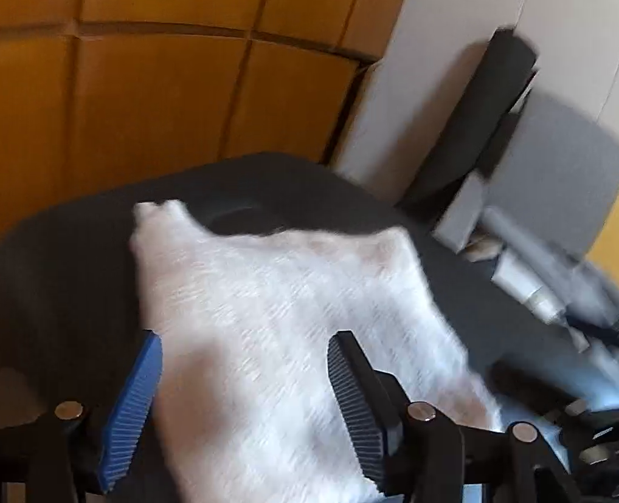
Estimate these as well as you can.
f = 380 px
<question>Can you tell if the surface at 477,149 is more than 60 cm away from the camera? (Y/N)</question>
<answer>Y.</answer>
<question>Looking at this photo, is the surface at 413,157 farther from the camera than the surface at 534,118? (Y/N)</question>
<answer>Y.</answer>
<question>Is the surface at 191,84 nearer than 100 cm to the camera or not? (Y/N)</question>
<answer>Y.</answer>
<question>Seen from the camera, which is farther off, the surface at 14,477 or the surface at 84,184?</question>
<answer>The more distant is the surface at 84,184.</answer>
<question>The surface at 413,175 closer than 96 cm to the lens? (Y/N)</question>
<answer>N.</answer>
